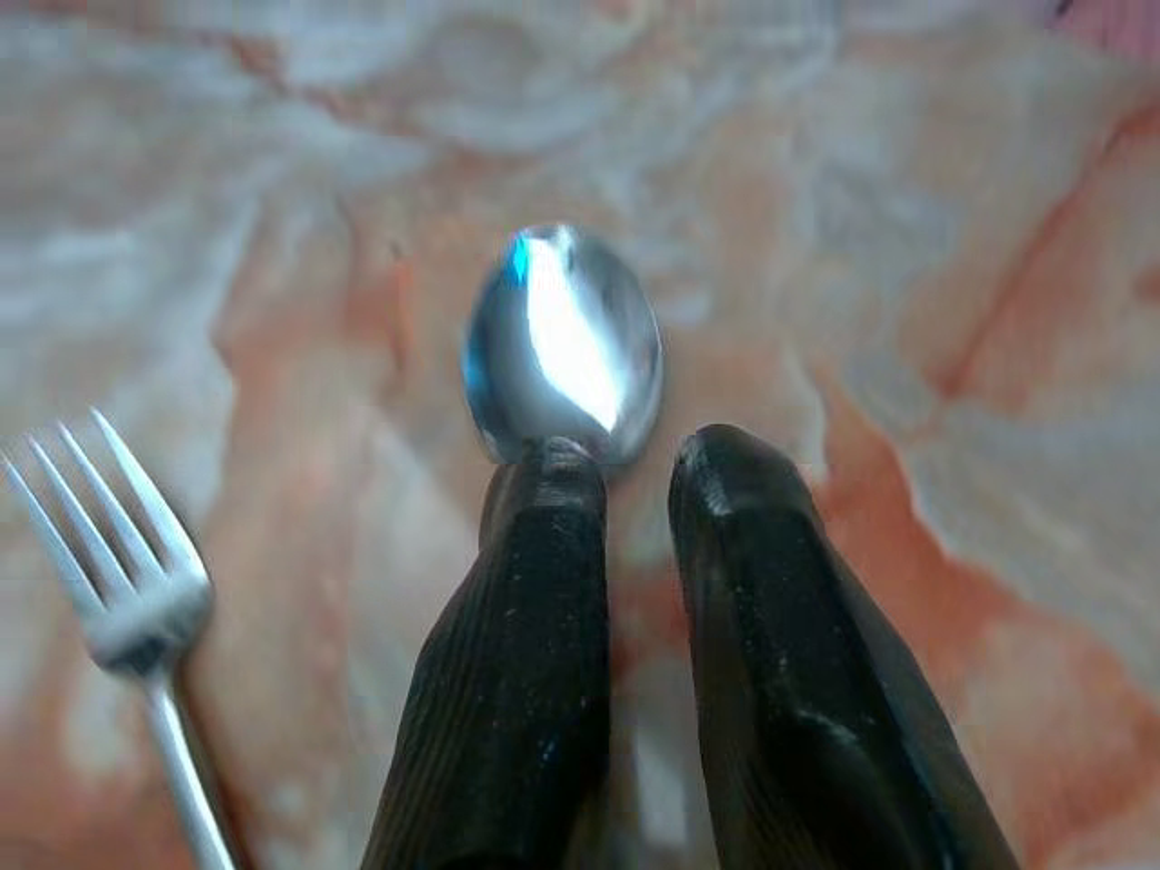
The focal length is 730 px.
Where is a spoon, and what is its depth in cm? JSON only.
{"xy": [564, 341], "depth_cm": 14.9}
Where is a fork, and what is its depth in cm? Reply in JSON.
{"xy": [127, 579], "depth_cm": 14.3}
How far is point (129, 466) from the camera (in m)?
0.16
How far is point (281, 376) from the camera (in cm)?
17.4
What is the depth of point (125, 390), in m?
0.18
